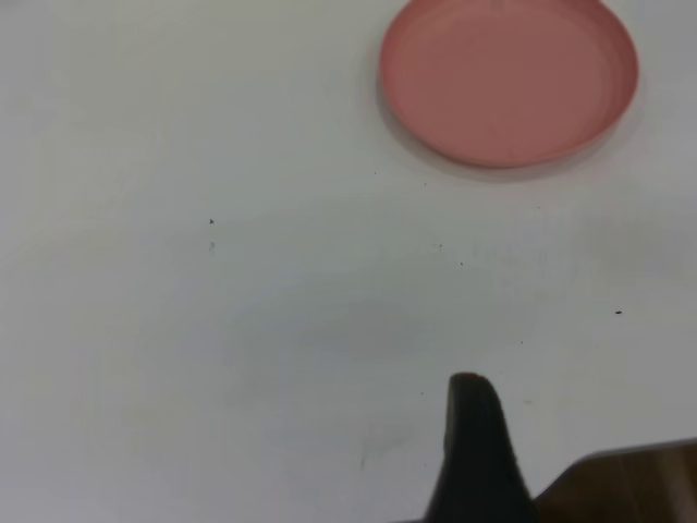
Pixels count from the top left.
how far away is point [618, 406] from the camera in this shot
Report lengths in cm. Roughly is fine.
42 cm

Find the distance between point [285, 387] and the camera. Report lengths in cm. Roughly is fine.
44 cm

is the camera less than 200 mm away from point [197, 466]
nope

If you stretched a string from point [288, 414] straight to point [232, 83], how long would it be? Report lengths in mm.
283 mm

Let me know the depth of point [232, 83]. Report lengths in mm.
553 mm

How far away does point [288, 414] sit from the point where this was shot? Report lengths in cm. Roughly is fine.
43 cm

